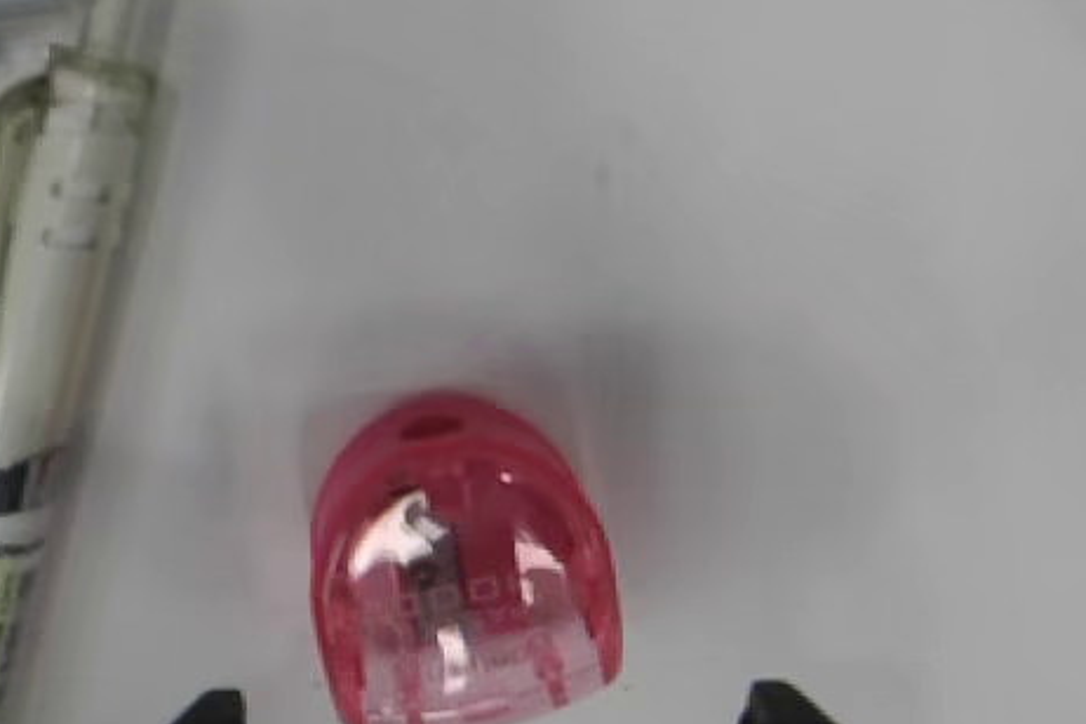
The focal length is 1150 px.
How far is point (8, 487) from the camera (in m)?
0.131
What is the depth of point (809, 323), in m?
0.147
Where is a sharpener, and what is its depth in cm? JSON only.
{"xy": [468, 570], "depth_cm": 13.5}
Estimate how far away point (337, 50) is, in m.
0.128
